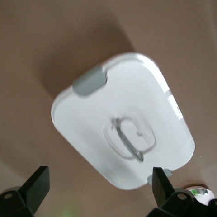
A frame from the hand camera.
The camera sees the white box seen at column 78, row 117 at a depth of 35 centimetres.
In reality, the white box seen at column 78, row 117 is 24 centimetres wide.
